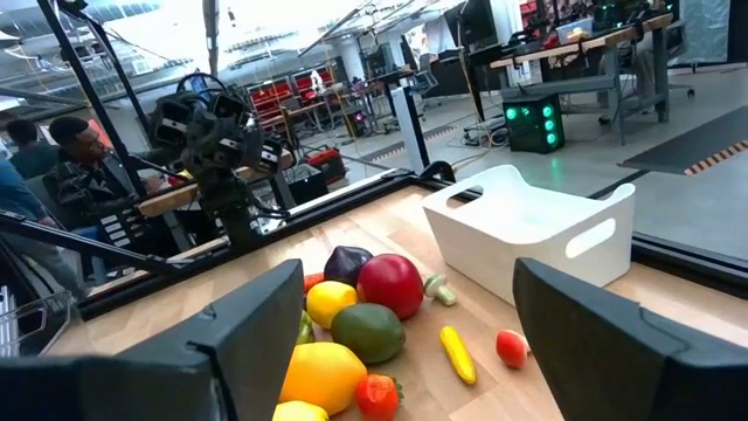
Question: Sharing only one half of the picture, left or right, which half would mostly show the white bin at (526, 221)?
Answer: right

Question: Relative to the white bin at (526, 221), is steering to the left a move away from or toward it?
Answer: away from

